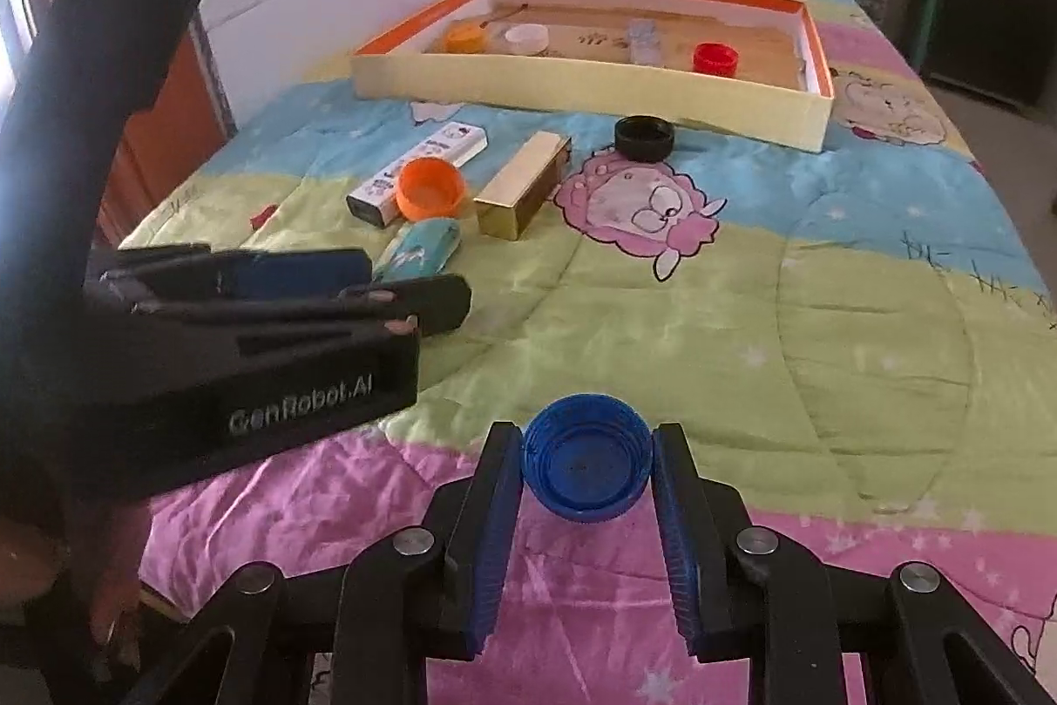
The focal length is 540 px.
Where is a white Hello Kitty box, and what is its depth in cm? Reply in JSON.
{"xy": [602, 26], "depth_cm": 40.0}
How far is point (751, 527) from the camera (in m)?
0.077
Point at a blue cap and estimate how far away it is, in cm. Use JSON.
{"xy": [588, 450], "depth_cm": 12.1}
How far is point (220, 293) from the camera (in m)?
0.147
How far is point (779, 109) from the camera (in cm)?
25.8
